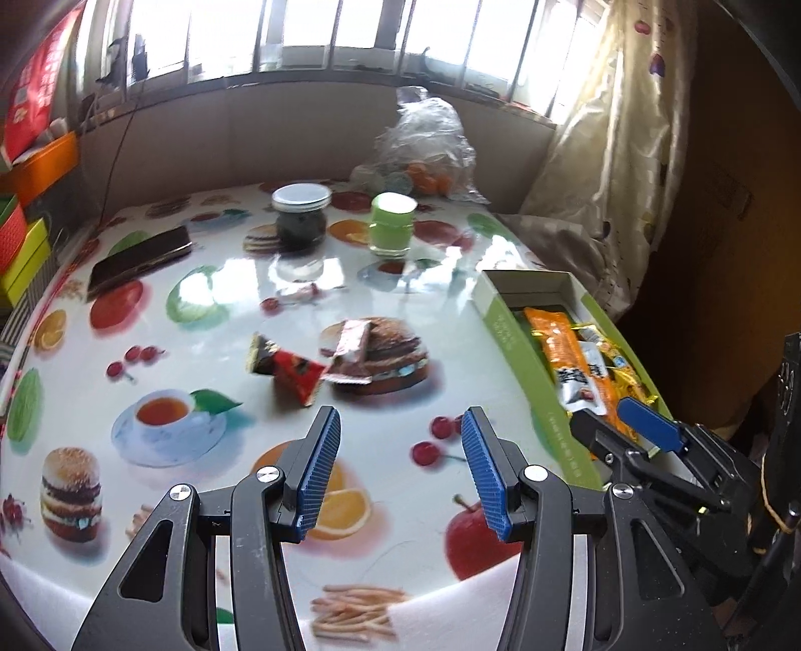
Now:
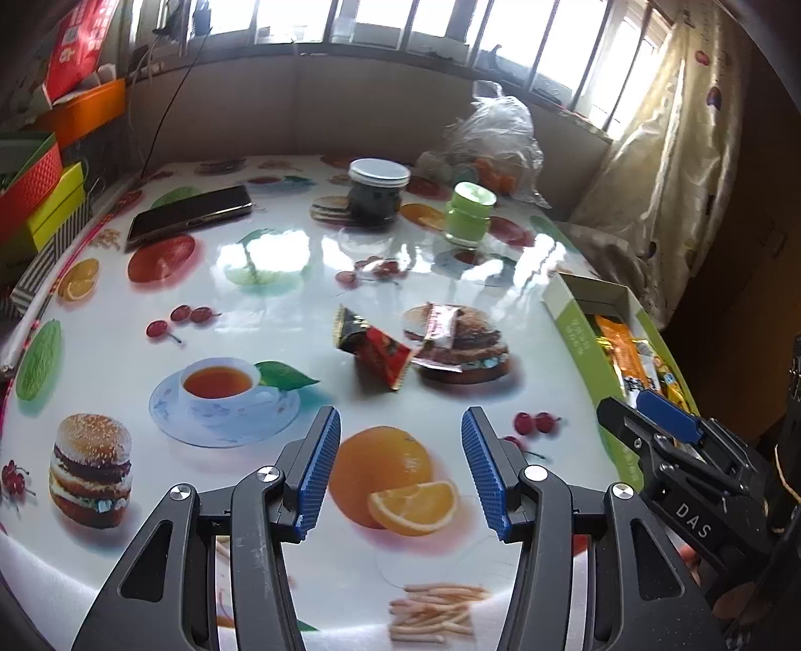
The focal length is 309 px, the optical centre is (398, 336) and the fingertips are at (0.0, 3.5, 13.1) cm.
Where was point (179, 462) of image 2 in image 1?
[136, 481]
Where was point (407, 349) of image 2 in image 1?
[320, 367]
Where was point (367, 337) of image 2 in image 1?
[276, 360]
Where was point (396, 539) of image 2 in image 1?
[312, 542]
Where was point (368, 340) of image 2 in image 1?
[278, 363]
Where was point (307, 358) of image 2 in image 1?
[234, 383]
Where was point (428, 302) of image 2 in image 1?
[344, 318]
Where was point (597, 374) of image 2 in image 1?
[527, 369]
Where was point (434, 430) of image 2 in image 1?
[346, 440]
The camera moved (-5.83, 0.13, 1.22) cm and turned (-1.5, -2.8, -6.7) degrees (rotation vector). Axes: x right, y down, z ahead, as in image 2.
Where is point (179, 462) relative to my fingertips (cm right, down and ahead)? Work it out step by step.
Match in image 1: (136, 481)
Lens distortion: too large to triangulate
Estimated depth ≈ 14.2 cm
Right of the camera ≈ -13.3 cm
Down from the camera ≈ 7.7 cm
From the fingertips = (right, down, depth) − fingertips = (-13.3, 7.7, 14.2) − (0.0, 3.5, 13.1) = (-13.3, 4.2, 1.1) cm
Is that point where the fingertips would close? no
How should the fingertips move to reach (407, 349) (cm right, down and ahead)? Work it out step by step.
Match in image 1: (320, 367)
Lens distortion: small
Without the rotation = (320, 367) rotated by (1.5, 2.8, 6.7) degrees = (333, 350)
Disparity in x = 333 − 407 = -74 px
Pixels from centre = 333 − 398 = -65 px
Depth = (focal length × move right − pixels from centre × move ahead) / disparity = (309 × (-5.83) − (-65) × 1.22) / (-74) = (-1801.47 − (-79.3)) / (-74) = -1722.17 / (-74) = 23.3 cm
Right of the camera = (x − centre x) × depth / focal length = (407 − 398) × 23.3 / 309 = 0.7 cm
Down from the camera = (y − centre y) × depth / focal length = (349 − 336) × 23.3 / 309 = 1.0 cm
From the fingertips = (right, down, depth) − fingertips = (0.7, 1.0, 23.3) − (0.0, 3.5, 13.1) = (0.7, -2.5, 10.2) cm
Is that point where the fingertips would close? no
